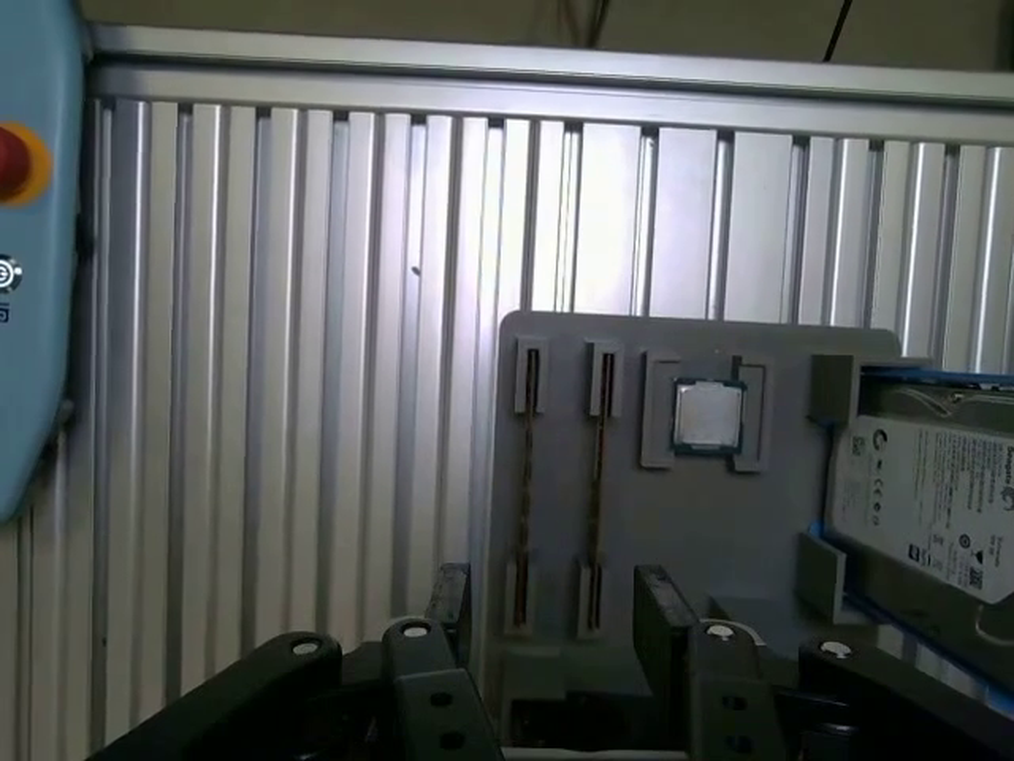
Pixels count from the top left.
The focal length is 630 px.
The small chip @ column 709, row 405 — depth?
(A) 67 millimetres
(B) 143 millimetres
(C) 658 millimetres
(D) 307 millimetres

(D)

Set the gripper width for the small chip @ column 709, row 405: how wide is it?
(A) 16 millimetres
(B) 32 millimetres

(B)

